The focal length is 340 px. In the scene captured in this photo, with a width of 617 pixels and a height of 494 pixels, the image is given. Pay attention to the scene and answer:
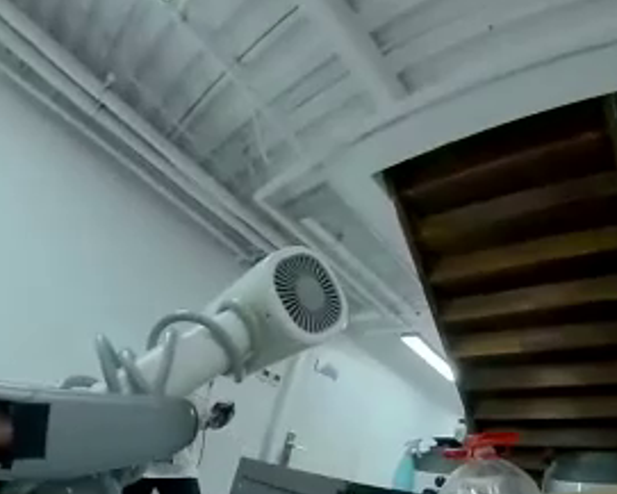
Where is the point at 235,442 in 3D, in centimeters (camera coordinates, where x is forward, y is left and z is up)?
(236.6, 61.6, -140.9)

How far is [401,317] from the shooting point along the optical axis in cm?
299.0

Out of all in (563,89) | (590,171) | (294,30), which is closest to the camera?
(563,89)

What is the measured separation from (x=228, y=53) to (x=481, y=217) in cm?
159.7

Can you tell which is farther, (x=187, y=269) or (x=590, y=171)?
(x=187, y=269)

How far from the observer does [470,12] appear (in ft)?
4.359

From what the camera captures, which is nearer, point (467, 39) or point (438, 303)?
point (467, 39)

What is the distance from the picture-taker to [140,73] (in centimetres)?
217.6

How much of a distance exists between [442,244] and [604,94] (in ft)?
3.886

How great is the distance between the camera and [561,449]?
1632mm

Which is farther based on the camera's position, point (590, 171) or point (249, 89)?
point (249, 89)

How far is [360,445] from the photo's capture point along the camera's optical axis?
3018 mm

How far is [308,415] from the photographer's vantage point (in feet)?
9.110

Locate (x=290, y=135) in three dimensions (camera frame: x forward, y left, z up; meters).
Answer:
(1.940, 0.111, 0.603)

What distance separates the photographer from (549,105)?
48.36 inches

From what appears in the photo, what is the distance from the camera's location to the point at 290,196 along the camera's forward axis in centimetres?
236.2

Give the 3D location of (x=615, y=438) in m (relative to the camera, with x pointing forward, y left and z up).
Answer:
(1.380, -1.932, -1.174)

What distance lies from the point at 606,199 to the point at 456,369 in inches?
57.34

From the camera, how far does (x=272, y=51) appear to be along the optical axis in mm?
1819

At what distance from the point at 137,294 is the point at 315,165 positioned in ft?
4.537

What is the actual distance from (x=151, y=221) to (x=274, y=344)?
2501 mm

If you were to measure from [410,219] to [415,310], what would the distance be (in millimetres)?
1361

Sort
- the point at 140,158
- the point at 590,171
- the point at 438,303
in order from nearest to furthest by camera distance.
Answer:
the point at 590,171 < the point at 438,303 < the point at 140,158
